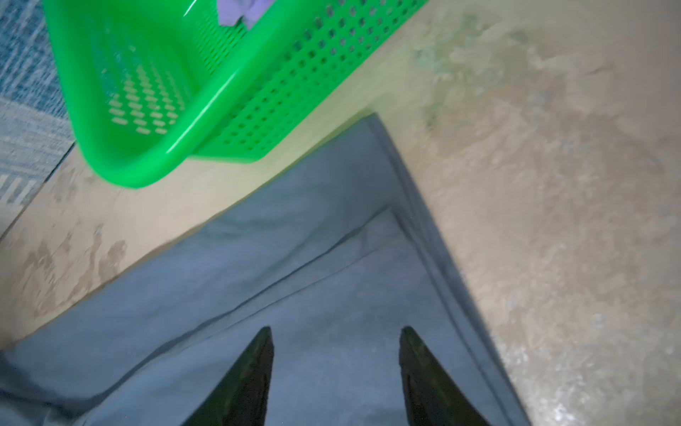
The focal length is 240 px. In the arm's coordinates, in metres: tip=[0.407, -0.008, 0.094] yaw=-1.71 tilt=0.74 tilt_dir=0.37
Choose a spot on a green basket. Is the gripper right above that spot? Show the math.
Green basket: at (176, 86)
Where the gripper would land: (378, 307)
Offset right in the image ~ -0.170 m
Offset up in the image ~ 0.173 m
Image right, in the arm's axes = (cos(yaw), sin(yaw)) = (cos(-1.71), sin(-1.71)) = (-0.139, -0.990)
Image up, in the arm's axes = (-sin(yaw), cos(yaw)) = (0.990, -0.139)
Move = offset right * image right + offset up * image up = -0.170 * (-0.139, -0.990) + 0.173 * (0.990, -0.139) = (0.195, 0.144) m
Goal = tip + move = (0.407, -0.008) + (0.195, 0.144) = (0.602, 0.136) m
Distance to move = sqrt(0.195**2 + 0.144**2) = 0.242 m
Lined up (within 0.02 m)? 0.242 >= 0.02, so no
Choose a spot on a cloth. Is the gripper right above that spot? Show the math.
Cloth: at (325, 261)
Where the gripper would land: (378, 307)
Offset right in the image ~ -0.039 m
Offset up in the image ~ 0.028 m
Image right, in the arm's axes = (cos(yaw), sin(yaw)) = (cos(-1.71), sin(-1.71)) = (-0.139, -0.990)
Image up, in the arm's axes = (-sin(yaw), cos(yaw)) = (0.990, -0.139)
Move = offset right * image right + offset up * image up = -0.039 * (-0.139, -0.990) + 0.028 * (0.990, -0.139) = (0.033, 0.035) m
Goal = tip + move = (0.407, -0.008) + (0.033, 0.035) = (0.440, 0.027) m
Distance to move = sqrt(0.033**2 + 0.035**2) = 0.048 m
Lined up (within 0.02 m)? 0.048 >= 0.02, so no
